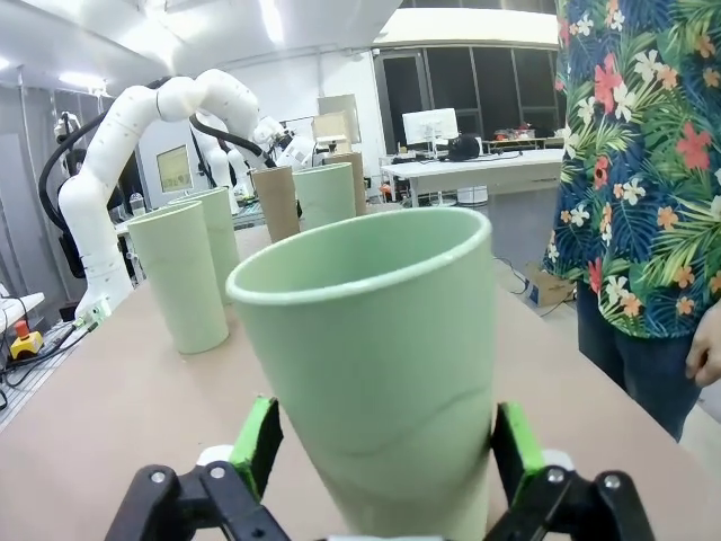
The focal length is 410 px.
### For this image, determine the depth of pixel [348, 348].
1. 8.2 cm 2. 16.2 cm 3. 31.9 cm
1.

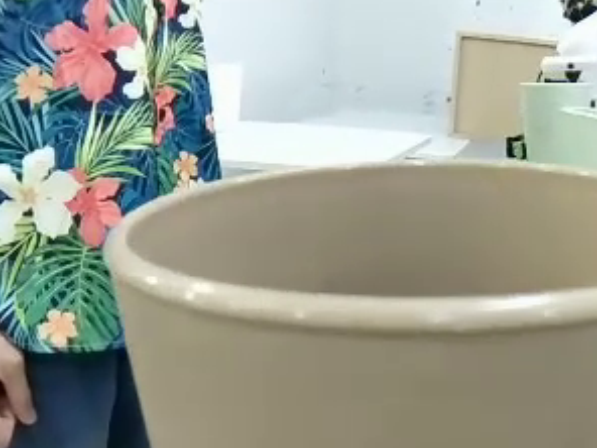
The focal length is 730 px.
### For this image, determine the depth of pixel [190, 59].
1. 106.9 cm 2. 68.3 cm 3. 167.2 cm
2.

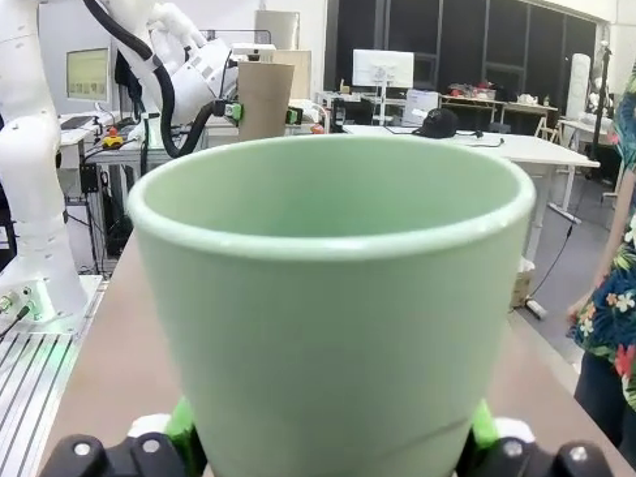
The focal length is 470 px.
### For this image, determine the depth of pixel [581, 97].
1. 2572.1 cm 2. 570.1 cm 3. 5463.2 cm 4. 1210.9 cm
2.

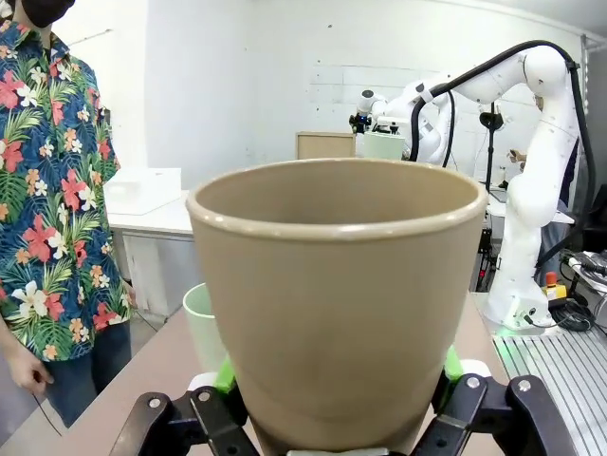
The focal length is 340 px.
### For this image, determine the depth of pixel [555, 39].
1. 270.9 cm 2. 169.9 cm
1.

